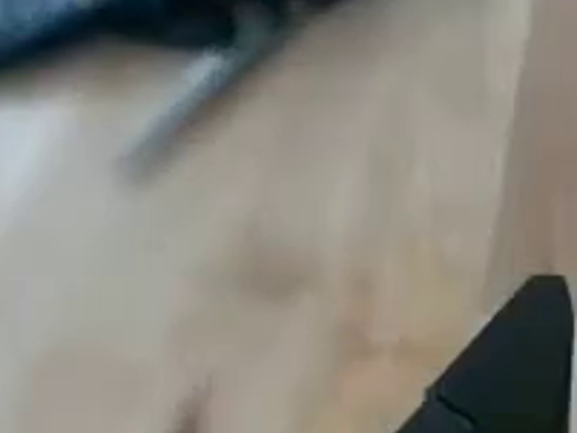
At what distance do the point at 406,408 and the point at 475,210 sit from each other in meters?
0.063

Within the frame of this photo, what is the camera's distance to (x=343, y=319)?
255 mm

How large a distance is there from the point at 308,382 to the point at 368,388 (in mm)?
16

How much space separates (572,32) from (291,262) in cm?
12.3

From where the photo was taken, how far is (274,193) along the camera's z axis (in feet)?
0.959

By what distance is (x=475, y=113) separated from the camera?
0.290 m

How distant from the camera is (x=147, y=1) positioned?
0.348 m

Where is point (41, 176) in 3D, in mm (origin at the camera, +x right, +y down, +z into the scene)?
(-78, -14, 330)

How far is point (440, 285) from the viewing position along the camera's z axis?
25.2 cm

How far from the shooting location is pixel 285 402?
0.245 metres

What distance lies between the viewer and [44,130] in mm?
344

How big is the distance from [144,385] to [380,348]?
2.49 inches

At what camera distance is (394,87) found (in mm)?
307

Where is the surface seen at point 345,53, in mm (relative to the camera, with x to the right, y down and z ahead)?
(21, -57, 326)

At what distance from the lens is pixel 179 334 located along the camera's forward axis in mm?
269

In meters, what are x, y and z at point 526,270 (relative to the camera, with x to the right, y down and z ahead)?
(0.064, 0.015, 0.246)

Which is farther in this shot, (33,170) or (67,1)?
(67,1)

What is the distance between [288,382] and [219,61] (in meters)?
0.138

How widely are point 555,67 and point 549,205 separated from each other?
0.058 metres
